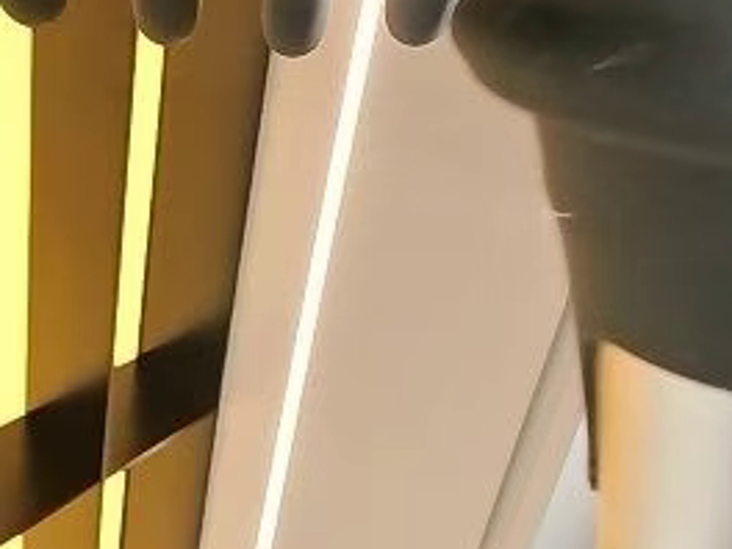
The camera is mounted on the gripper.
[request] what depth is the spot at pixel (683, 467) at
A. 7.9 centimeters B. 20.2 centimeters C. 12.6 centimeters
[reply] A
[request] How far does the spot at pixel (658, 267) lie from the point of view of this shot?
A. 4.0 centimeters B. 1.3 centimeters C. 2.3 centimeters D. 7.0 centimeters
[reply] D
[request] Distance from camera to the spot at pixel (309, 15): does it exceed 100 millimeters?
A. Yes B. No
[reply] A
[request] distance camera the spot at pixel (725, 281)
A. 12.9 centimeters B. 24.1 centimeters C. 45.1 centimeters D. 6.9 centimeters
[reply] D
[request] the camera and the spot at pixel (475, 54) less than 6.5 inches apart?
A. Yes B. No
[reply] A
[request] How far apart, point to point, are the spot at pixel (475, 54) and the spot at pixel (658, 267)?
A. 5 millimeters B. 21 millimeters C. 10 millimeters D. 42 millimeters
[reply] B
